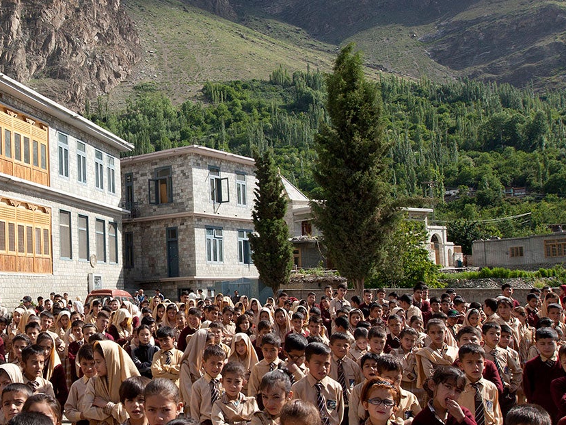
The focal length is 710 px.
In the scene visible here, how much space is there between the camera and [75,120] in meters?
29.9

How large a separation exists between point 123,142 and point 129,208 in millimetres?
5202

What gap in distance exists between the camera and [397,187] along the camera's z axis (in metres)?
82.9

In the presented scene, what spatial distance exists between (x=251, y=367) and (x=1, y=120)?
65.1ft

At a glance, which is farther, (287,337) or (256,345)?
(256,345)

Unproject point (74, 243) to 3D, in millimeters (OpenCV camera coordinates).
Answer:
(-8944, 1339, 29524)

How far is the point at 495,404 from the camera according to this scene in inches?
243

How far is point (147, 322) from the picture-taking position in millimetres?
12225

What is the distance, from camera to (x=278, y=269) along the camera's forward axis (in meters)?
35.9

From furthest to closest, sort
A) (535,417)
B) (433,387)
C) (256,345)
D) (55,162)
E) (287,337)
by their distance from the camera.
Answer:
(55,162), (256,345), (287,337), (433,387), (535,417)

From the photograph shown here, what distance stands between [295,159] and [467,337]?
6852 cm

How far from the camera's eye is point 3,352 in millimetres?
8297

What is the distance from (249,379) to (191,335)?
1883 millimetres

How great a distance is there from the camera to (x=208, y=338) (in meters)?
7.59

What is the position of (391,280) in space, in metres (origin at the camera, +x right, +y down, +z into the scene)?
(4.56, 3.08, 33.03)

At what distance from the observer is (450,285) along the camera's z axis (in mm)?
36418

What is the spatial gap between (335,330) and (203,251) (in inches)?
1135

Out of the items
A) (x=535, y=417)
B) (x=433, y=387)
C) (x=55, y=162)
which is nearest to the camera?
(x=535, y=417)

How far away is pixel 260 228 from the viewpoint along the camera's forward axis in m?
36.0

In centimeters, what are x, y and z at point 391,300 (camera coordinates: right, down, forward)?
(214, 186, 1548)

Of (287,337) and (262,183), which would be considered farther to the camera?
(262,183)

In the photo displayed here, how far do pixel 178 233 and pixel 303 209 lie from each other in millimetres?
14454

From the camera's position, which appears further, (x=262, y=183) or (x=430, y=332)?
(x=262, y=183)
